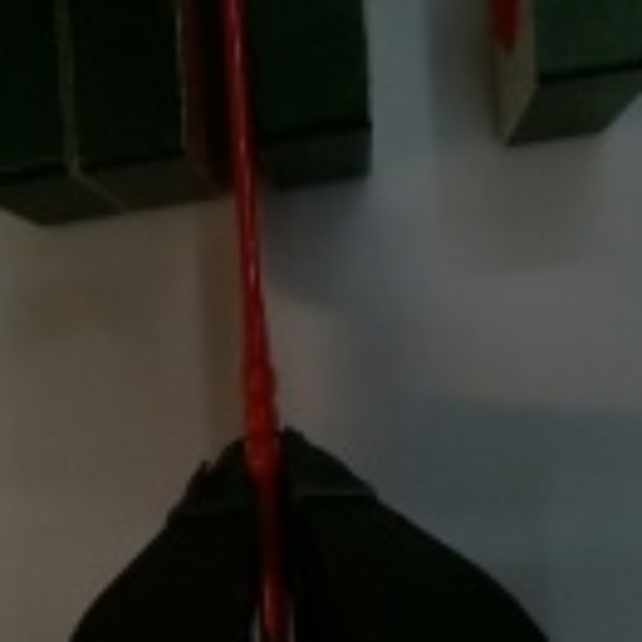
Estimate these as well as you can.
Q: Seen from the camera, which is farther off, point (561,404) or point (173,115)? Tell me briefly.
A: Comparing point (561,404) with point (173,115), the object at greater depth is point (561,404).
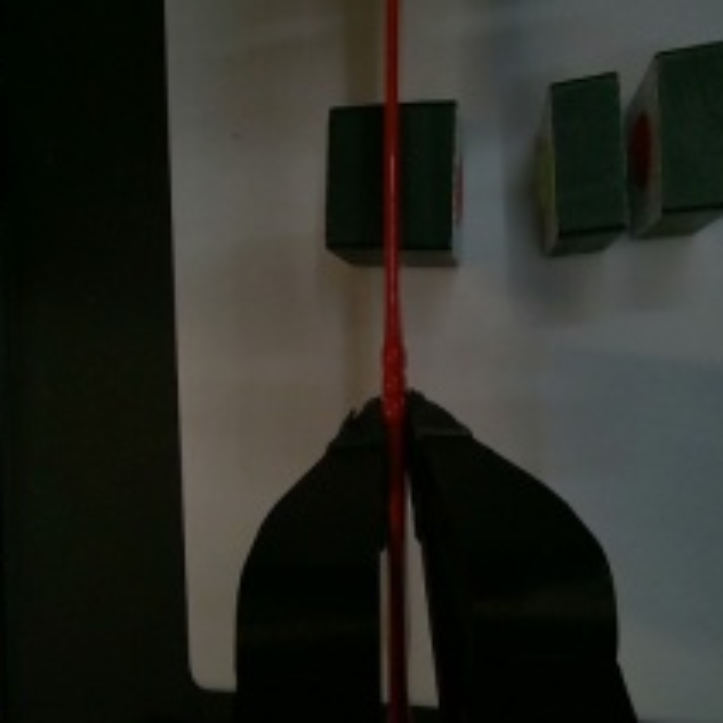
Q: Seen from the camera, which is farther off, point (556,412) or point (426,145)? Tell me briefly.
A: Comparing point (556,412) with point (426,145), the object at greater depth is point (556,412).
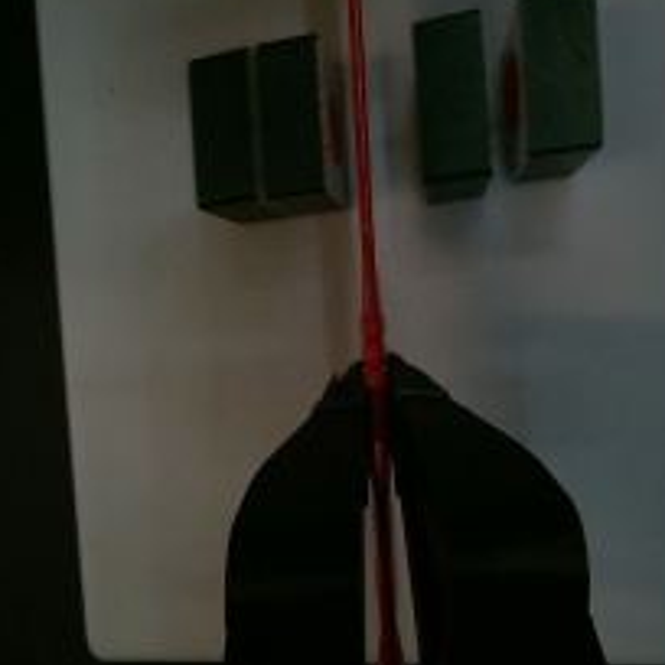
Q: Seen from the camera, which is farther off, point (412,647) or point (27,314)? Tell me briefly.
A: Comparing point (412,647) with point (27,314), the object at greater depth is point (27,314).
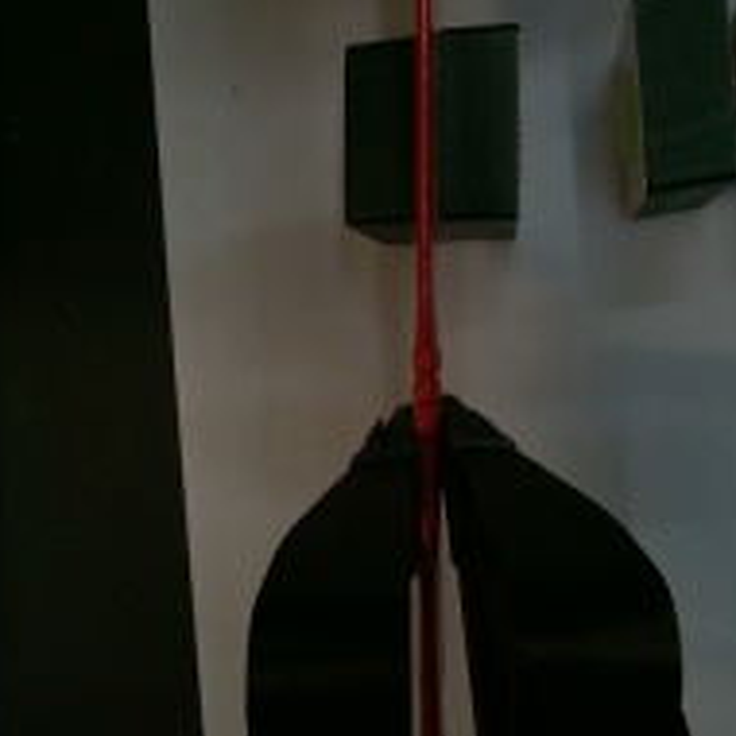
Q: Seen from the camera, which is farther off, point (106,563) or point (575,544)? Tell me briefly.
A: Comparing point (106,563) with point (575,544), the object at greater depth is point (106,563).
